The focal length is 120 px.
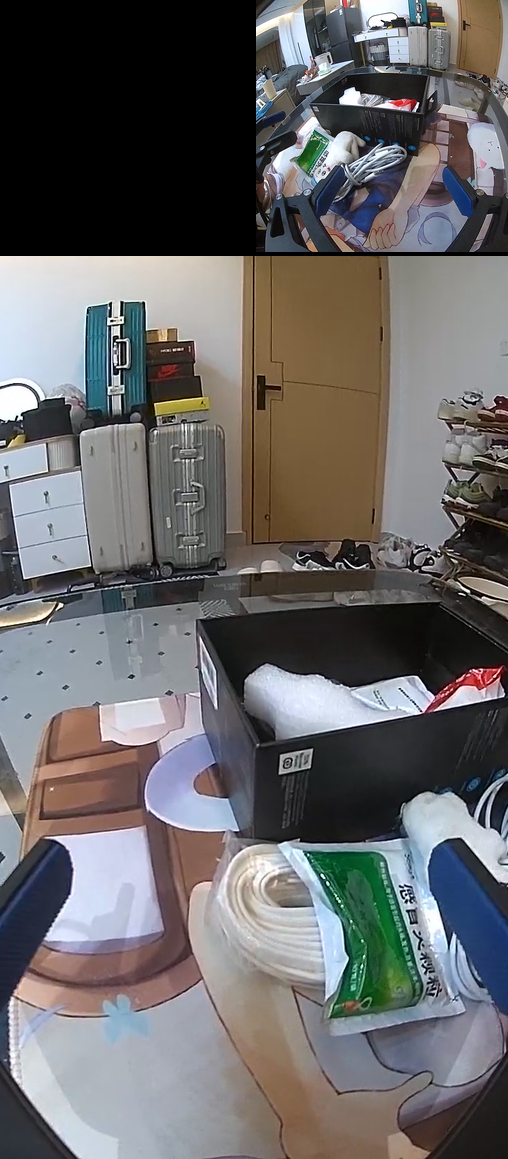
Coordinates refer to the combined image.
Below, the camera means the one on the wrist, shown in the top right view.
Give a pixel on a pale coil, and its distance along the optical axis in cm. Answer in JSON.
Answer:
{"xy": [371, 100], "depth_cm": 23.1}

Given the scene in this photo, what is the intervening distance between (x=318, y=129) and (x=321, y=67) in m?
1.160

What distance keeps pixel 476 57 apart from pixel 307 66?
3.008m

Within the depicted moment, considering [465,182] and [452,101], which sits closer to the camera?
[465,182]

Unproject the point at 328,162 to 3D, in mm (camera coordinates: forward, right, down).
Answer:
(128, -66, 42)

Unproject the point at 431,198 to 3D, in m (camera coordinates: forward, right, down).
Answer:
(0.111, 0.057, 0.084)

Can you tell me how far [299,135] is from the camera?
23.5cm

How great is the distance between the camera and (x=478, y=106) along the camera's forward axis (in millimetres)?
244

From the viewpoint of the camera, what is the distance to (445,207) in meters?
0.098

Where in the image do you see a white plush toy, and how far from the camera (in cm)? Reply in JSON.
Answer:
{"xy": [347, 149], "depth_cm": 14.0}

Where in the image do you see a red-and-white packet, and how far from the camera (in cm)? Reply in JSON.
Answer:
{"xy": [401, 103], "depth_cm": 15.2}

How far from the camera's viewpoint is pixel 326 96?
0.202 meters

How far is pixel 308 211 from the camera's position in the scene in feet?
0.144

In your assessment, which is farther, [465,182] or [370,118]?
[370,118]

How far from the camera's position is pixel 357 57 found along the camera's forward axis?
2088mm

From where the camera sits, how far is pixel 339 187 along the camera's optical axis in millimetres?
90

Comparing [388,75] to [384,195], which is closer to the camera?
[384,195]

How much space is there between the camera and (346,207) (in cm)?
11.7

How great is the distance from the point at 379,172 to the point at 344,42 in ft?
8.126

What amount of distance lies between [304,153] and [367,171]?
108 mm
